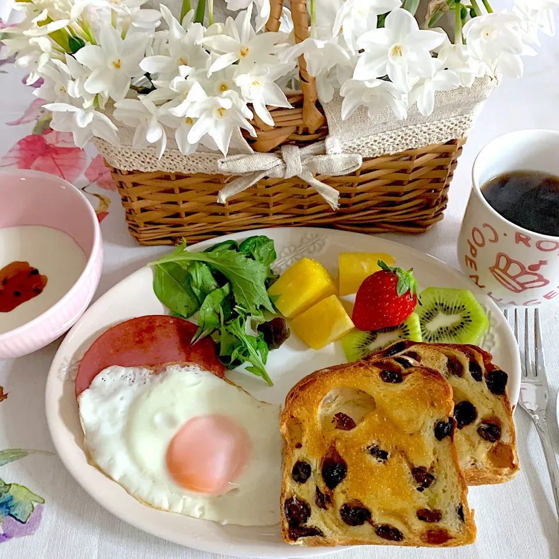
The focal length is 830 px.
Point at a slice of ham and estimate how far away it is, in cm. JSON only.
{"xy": [147, 348], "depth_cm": 45.2}
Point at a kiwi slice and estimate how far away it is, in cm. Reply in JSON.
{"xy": [379, 338], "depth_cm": 45.8}
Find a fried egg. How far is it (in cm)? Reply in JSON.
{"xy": [186, 442], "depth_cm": 42.2}
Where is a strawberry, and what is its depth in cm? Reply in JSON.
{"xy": [385, 299], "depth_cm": 44.1}
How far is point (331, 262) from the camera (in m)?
0.493
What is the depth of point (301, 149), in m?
0.431
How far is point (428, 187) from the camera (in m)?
0.482
